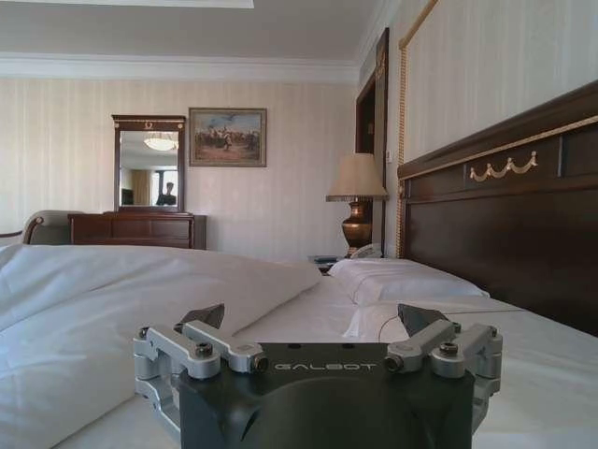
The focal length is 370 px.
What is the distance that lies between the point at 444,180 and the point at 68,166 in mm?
3730

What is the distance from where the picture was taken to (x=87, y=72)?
372.3cm

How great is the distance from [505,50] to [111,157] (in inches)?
143.54

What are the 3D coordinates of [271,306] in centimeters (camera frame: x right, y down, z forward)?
(-7.0, 24.5, 114.0)

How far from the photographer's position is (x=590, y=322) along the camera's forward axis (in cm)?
78.5

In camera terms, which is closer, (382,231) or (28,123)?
(382,231)

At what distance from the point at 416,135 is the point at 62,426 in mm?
1970

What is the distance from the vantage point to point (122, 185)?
12.270 feet

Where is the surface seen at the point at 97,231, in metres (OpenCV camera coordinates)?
(-1.785, 0.035, 3.313)

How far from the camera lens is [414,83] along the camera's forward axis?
2051 millimetres

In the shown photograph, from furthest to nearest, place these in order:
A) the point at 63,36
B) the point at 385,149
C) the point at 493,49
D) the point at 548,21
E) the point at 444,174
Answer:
the point at 63,36
the point at 385,149
the point at 444,174
the point at 493,49
the point at 548,21

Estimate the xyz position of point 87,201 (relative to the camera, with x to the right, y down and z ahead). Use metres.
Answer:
(-2.143, -0.270, 3.777)

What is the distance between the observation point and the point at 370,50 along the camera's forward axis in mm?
3191

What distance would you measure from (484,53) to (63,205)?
13.017ft

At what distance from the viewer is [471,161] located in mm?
1299

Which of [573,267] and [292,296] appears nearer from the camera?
[573,267]

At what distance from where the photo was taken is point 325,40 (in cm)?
332.5

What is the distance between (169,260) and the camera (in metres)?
0.810

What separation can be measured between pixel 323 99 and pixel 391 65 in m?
1.319

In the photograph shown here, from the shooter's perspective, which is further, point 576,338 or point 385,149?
point 385,149

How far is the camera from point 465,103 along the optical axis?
4.715 feet

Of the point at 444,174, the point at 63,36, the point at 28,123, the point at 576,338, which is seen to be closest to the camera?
the point at 576,338

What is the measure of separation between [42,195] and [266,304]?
3.713 metres
